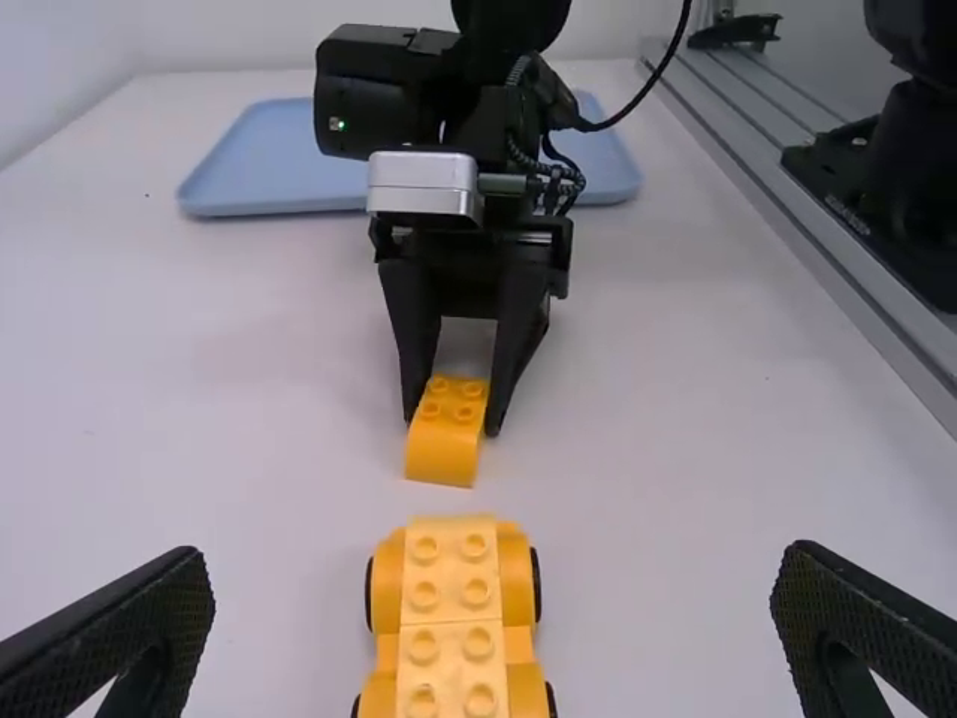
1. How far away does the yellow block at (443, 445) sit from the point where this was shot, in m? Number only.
0.258
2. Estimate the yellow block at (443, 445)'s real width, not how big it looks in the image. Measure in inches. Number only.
1.3
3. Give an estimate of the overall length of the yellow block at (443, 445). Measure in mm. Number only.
52
